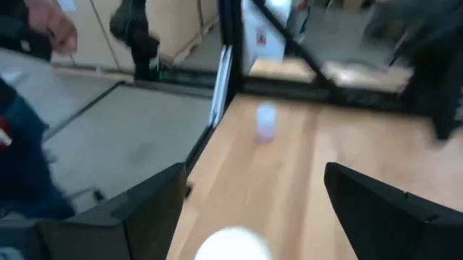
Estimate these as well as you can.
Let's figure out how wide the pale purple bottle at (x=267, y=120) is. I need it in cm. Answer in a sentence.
The estimated width of the pale purple bottle at (x=267, y=120) is 3.2 centimeters.
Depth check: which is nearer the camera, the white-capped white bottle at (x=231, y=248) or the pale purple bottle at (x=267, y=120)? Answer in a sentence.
Between the white-capped white bottle at (x=231, y=248) and the pale purple bottle at (x=267, y=120), the one more in the foreground is the white-capped white bottle.
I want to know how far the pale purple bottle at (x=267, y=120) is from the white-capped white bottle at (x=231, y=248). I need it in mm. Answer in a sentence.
Measured point to point, the pale purple bottle at (x=267, y=120) and the white-capped white bottle at (x=231, y=248) are 259 millimeters apart.
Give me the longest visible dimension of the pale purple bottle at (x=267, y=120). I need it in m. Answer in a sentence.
The estimate for the length of the pale purple bottle at (x=267, y=120) is 0.069 meters.
